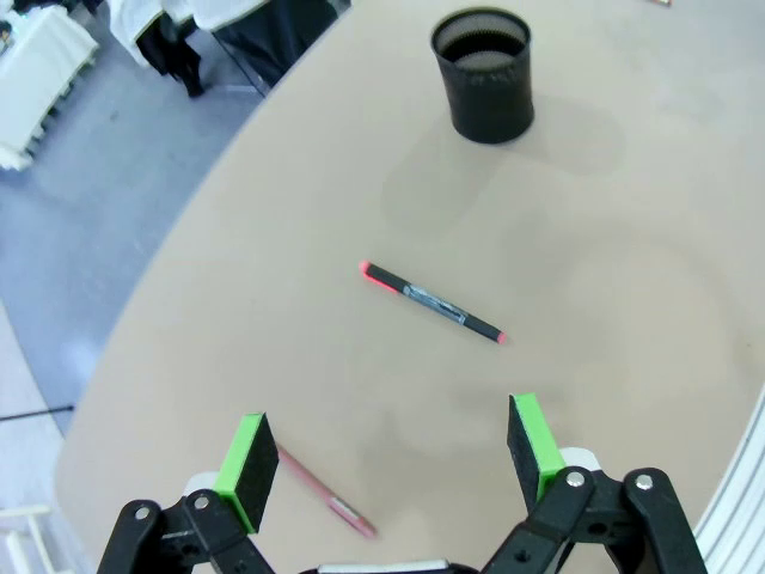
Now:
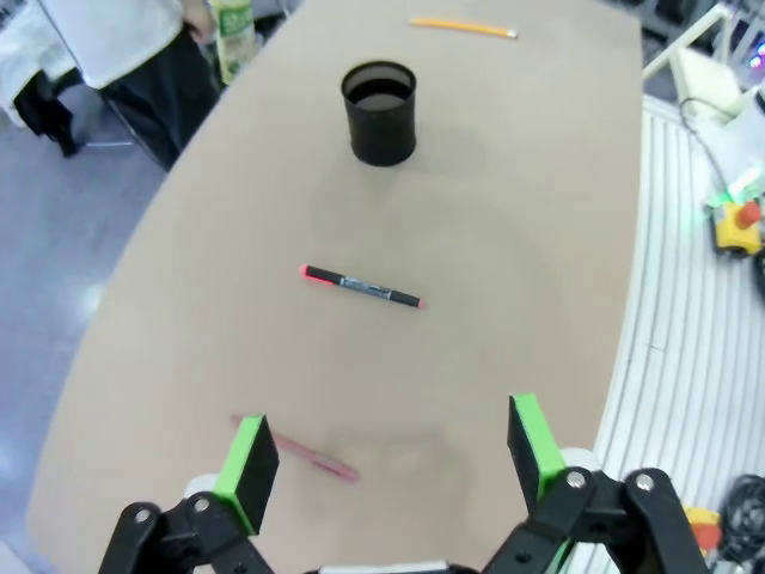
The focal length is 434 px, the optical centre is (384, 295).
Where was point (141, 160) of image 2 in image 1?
hidden
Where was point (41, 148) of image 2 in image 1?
[167, 88]
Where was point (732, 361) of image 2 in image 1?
out of view
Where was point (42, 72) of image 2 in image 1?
[166, 14]
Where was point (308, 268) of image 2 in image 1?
[370, 266]
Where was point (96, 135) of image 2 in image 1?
[225, 78]
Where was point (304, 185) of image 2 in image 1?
[385, 160]
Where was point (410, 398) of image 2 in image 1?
[461, 459]
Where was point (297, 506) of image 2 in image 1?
[302, 544]
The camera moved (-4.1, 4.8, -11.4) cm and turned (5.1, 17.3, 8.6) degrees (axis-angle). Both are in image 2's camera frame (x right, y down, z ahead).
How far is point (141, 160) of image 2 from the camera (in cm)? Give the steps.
In image 1: hidden, so can't triangulate
Depth by eye ≈ 173.7 cm
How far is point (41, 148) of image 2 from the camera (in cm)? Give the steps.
In image 1: (167, 88)
Lens distortion: too large to triangulate
Depth by eye ≈ 186.9 cm
